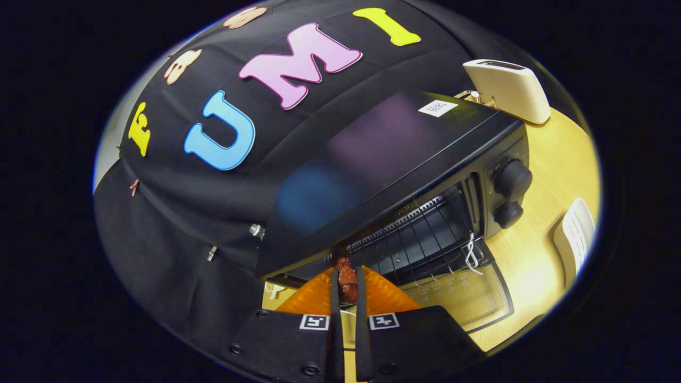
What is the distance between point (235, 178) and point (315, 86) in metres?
0.517

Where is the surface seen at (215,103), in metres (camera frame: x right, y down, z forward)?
(-0.479, -0.402, 0.403)

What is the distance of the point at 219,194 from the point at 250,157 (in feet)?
0.879

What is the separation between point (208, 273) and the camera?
2.128 ft

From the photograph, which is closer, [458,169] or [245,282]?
[458,169]

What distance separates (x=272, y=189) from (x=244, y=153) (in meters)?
0.211

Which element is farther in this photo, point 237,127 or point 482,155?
point 237,127

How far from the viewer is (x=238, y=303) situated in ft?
2.175

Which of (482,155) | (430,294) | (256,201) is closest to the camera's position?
(482,155)

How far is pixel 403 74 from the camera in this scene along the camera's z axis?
1.423 feet

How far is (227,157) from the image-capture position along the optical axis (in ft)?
1.839

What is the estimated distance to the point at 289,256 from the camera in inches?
6.52

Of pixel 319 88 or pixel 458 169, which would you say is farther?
pixel 319 88

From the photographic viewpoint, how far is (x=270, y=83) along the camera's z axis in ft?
1.349

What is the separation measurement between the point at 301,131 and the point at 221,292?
102.6 centimetres

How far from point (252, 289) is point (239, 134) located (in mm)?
937

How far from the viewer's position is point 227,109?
0.436 metres

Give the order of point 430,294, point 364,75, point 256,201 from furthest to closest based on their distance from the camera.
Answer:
point 256,201 > point 364,75 > point 430,294

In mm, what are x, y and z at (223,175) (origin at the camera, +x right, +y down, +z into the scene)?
(-522, -111, 603)

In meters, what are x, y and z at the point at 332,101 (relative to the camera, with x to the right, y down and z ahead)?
(-0.043, -0.371, 0.493)

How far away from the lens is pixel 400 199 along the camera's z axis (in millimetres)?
115

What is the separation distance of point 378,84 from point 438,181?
56.5 centimetres

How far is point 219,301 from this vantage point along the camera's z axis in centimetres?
58.7
